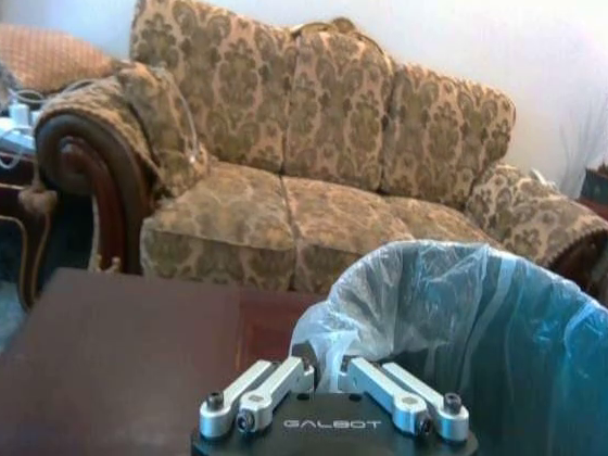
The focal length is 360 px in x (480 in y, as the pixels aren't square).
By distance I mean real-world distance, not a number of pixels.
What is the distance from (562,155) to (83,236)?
288.4 cm

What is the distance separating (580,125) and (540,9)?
728 millimetres

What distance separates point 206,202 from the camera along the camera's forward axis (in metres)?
1.27

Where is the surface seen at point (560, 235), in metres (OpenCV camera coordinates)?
(1.090, 0.023, 1.489)

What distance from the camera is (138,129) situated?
1204mm

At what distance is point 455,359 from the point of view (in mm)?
290

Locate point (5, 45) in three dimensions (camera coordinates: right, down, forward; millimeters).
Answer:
(-1132, -520, 1326)

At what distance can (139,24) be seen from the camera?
59.44 inches

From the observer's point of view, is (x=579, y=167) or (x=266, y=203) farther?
(x=579, y=167)

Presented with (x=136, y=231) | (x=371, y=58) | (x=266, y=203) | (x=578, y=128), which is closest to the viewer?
(x=136, y=231)

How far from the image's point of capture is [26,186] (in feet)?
3.73

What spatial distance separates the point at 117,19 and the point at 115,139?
2.976 ft

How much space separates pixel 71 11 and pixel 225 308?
5.204 feet

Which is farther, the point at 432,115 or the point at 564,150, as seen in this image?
the point at 564,150

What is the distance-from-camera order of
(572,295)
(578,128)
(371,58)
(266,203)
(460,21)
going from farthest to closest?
(578,128), (460,21), (371,58), (266,203), (572,295)

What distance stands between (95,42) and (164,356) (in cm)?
159.3

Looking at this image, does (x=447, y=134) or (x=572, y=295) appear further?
(x=447, y=134)

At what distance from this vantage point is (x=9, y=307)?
51.74 inches

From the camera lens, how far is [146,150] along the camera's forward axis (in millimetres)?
1201

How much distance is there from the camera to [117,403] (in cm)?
54.6

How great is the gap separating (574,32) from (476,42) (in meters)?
0.66

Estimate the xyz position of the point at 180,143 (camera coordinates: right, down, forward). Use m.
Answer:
(-0.461, -0.235, 1.309)

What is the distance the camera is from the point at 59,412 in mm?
512
